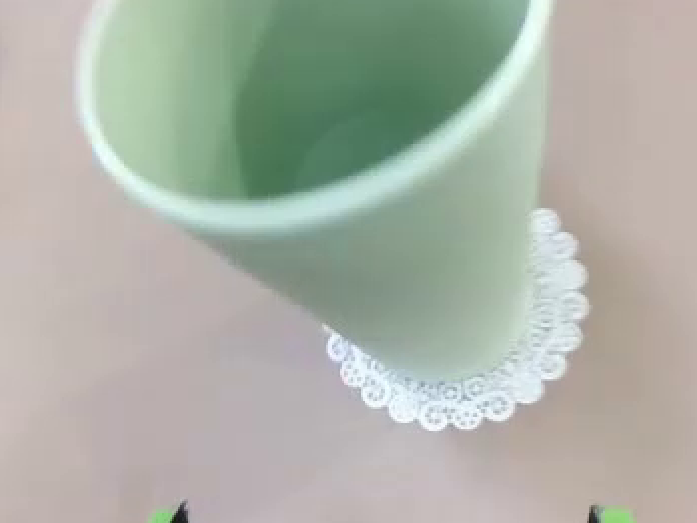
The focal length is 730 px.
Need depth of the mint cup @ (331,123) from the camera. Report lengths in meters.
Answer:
0.206 meters.
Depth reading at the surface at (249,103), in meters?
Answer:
0.180 meters.
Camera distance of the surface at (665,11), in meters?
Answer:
0.286 meters.
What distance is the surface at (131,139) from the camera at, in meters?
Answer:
0.133 meters.
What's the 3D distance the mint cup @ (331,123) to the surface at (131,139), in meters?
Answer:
0.084 meters.
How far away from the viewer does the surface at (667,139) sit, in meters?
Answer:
0.263 meters.
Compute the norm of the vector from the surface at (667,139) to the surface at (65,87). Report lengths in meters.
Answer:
0.306 meters.
